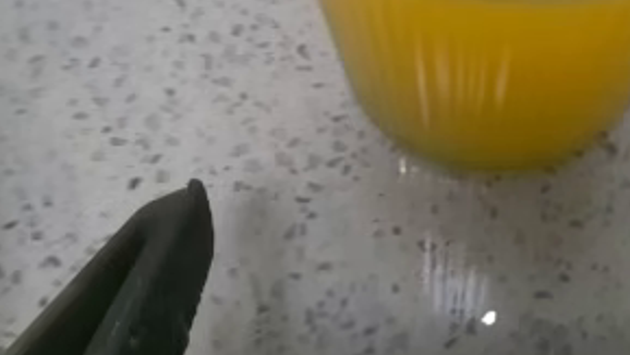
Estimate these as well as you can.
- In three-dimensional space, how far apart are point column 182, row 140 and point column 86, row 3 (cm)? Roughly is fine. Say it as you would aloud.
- Five centimetres.
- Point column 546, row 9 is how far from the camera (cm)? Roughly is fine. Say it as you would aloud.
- Ten centimetres.
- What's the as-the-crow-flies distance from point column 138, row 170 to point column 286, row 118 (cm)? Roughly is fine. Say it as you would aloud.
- Four centimetres.
